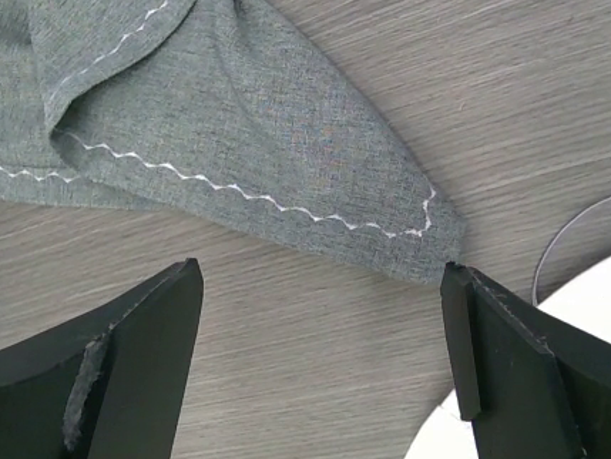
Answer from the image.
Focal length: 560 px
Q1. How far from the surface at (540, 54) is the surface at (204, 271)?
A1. about 213 millimeters

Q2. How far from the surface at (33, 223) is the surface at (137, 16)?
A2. about 150 millimeters

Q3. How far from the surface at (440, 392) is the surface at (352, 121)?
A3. about 141 millimeters

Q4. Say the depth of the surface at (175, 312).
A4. about 129 millimeters

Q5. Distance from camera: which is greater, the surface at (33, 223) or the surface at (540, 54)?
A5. the surface at (33, 223)

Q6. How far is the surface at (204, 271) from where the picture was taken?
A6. about 324 millimeters

